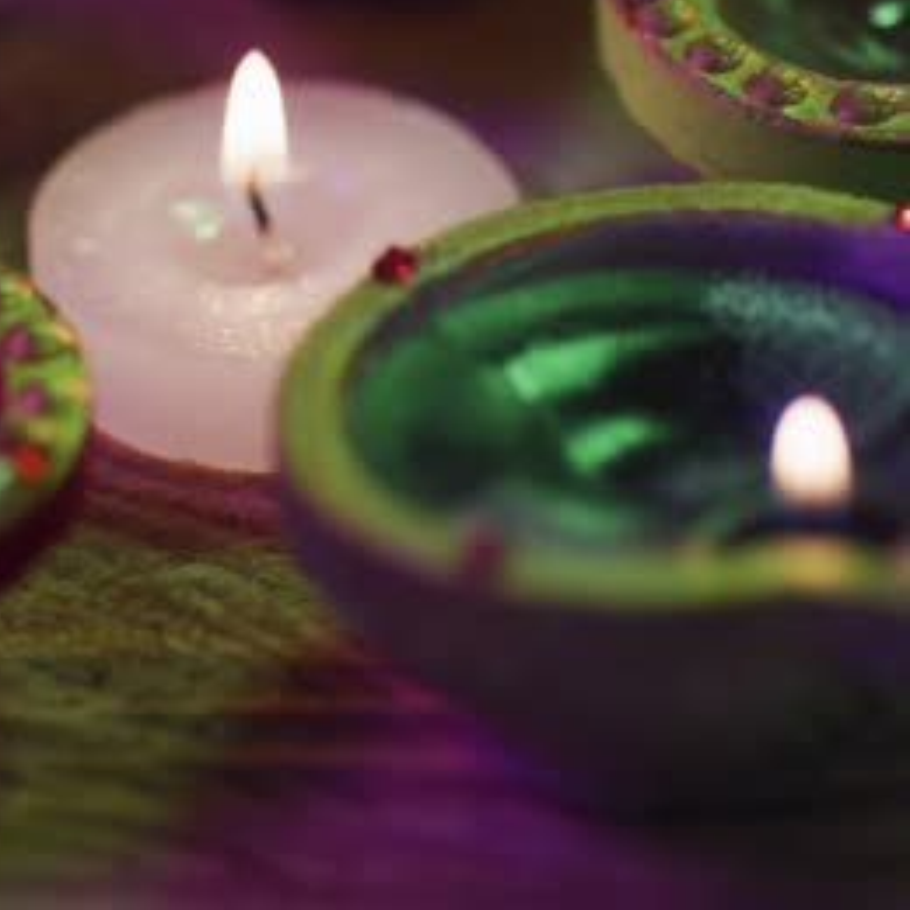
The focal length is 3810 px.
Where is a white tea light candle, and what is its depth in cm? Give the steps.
Location: (236, 243)
Edge pixels: (89, 351), (432, 110)
Size in pixels = √((432 − 89)² + (351 − 110)²) = 419 px
Real size ≈ 3.4 cm
Distance from the camera = focal length × real size / size in pixels = 3810 × 3.4 / 419 = 30.9 cm
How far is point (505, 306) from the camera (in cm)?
27.3
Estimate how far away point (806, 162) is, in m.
0.290
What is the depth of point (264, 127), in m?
0.304
